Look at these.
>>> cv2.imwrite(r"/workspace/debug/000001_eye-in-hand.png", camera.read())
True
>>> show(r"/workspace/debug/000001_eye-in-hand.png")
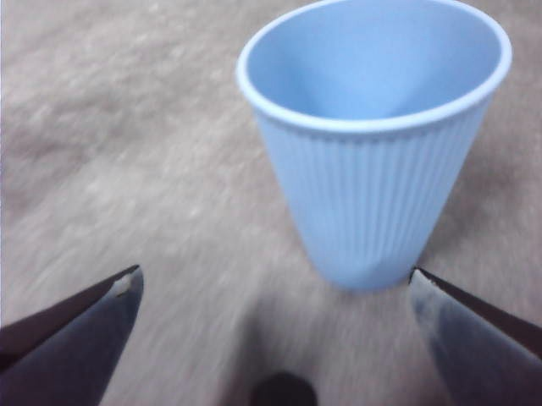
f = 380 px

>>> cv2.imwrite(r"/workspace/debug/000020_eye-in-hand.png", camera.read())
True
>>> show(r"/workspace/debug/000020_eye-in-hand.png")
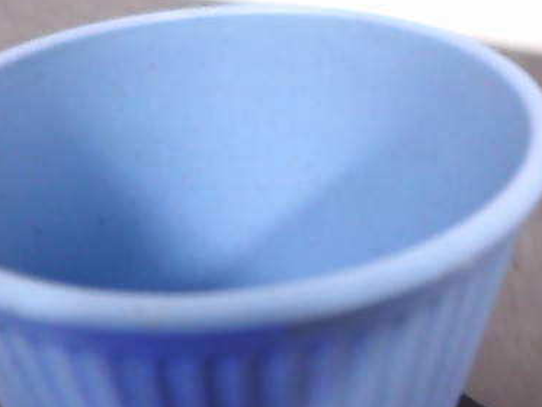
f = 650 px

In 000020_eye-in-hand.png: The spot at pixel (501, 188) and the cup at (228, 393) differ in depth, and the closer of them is the cup at (228, 393).
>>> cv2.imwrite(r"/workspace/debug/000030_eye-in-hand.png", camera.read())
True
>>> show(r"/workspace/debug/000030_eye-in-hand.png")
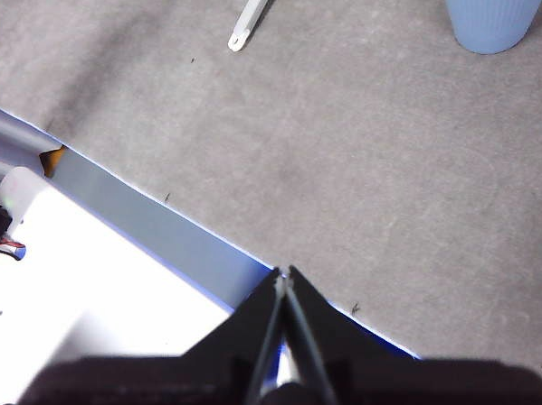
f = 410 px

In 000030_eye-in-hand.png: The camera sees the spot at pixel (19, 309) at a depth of 18.0 in.
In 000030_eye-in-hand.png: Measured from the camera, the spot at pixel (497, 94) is 12.4 in away.
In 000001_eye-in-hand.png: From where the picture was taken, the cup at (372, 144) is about 4.0 in away.
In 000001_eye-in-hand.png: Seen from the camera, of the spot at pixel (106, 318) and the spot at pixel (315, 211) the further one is the spot at pixel (315, 211).
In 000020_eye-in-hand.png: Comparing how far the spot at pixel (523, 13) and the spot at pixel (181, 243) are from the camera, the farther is the spot at pixel (523, 13).
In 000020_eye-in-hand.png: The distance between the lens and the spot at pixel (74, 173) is 4.2 in.
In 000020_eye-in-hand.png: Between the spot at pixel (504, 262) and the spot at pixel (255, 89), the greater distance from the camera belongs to the spot at pixel (255, 89).
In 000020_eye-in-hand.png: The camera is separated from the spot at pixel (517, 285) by 16.1 in.
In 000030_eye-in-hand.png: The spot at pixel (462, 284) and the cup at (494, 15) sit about 7.4 in from each other.
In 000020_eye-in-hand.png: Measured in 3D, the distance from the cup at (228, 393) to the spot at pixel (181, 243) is 2.7 in.
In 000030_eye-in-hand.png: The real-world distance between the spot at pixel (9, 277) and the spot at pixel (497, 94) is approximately 20.9 in.
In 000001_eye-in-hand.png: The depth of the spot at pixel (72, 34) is 18.2 in.
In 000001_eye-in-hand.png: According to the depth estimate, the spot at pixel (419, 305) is 4.9 in from the camera.
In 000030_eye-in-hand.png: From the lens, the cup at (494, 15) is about 10.7 in away.
